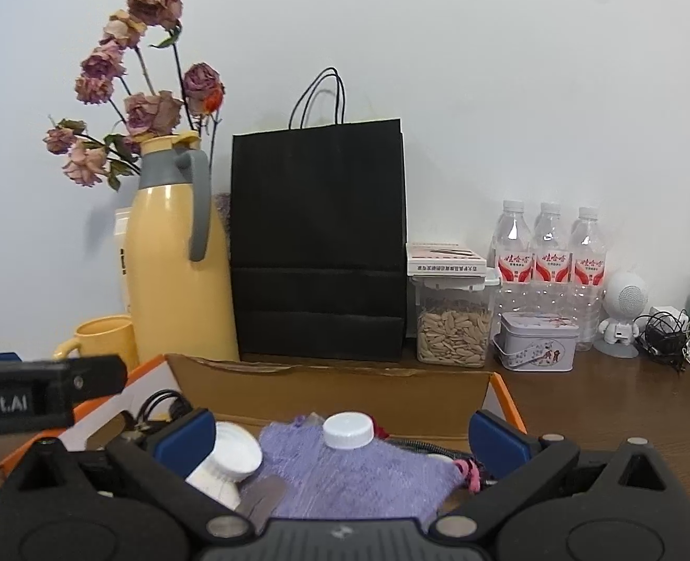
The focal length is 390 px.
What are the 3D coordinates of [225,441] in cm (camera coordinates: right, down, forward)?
(-7.7, 10.2, 22.6)

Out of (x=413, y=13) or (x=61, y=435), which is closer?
(x=61, y=435)

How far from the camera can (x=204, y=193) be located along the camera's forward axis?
1.290 ft

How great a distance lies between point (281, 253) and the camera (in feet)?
1.789

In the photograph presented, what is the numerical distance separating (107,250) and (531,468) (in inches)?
34.63

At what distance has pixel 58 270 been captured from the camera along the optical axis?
784 mm

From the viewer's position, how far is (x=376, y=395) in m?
0.334

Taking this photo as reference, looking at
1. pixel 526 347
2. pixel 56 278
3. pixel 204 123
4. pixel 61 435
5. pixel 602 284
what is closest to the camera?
pixel 61 435

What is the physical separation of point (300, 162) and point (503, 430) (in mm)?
479

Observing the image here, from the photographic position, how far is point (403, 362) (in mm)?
520

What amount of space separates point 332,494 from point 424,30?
2.129ft

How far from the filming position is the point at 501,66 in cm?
52.4

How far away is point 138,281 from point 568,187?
2.081ft

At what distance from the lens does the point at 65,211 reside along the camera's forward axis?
2.457 ft

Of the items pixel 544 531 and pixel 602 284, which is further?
pixel 602 284

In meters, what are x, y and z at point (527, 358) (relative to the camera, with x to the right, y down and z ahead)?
(0.241, 0.099, 0.466)

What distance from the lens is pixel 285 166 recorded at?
52.8 centimetres

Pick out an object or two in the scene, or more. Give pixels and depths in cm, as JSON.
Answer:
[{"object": "white-capped bottle", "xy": [348, 429], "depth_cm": 20.9}, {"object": "white bottle", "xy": [231, 460], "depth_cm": 21.7}, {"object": "box", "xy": [331, 394], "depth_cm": 34.2}, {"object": "purple cloth", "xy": [353, 476], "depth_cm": 17.7}]
